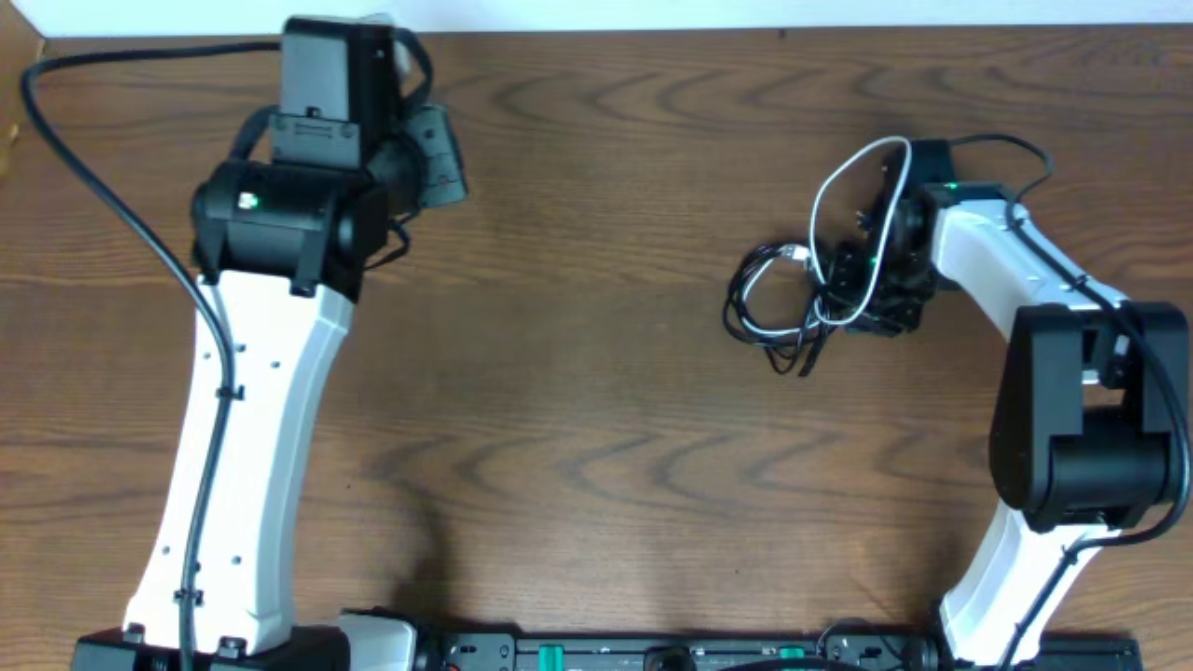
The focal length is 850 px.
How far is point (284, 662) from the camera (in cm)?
40.0
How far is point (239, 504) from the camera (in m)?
0.399
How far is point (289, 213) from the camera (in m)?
0.421
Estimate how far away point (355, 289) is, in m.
0.459
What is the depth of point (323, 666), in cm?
45.2
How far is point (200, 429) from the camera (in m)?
0.407
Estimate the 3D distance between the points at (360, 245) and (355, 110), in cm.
8.1
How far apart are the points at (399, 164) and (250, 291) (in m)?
0.157
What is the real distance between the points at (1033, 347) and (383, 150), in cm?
40.6
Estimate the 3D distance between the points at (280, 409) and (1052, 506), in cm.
43.9
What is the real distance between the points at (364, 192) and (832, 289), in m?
0.527
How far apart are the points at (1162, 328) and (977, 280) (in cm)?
14.1
